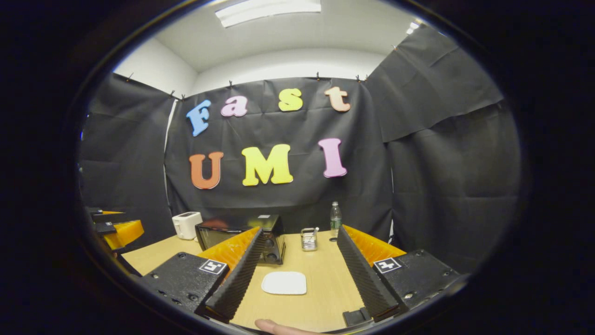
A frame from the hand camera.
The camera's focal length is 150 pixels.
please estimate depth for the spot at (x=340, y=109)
1.075m

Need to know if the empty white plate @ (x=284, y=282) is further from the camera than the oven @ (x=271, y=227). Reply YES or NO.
NO

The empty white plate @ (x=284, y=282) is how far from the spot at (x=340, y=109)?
1.258m

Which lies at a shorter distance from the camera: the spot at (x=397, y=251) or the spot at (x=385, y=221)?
the spot at (x=397, y=251)

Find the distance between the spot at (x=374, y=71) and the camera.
0.910m

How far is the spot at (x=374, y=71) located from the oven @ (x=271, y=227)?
1.502m

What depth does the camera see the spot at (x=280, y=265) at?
0.464m

